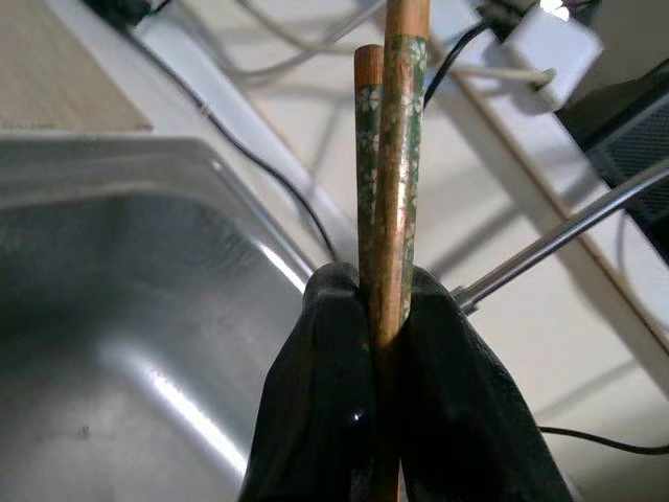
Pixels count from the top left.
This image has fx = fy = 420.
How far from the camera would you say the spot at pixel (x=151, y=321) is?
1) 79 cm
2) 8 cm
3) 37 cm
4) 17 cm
3
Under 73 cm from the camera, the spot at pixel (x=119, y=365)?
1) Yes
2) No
1
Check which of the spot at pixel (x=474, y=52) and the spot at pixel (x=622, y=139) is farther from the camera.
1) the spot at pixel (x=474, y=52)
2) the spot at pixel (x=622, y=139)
2
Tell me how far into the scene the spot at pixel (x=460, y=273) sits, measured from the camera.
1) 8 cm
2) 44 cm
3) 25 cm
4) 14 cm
2
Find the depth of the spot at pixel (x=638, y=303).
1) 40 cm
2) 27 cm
1
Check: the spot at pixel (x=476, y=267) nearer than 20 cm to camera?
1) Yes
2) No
2
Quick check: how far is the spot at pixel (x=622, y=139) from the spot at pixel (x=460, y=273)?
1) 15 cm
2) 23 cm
2
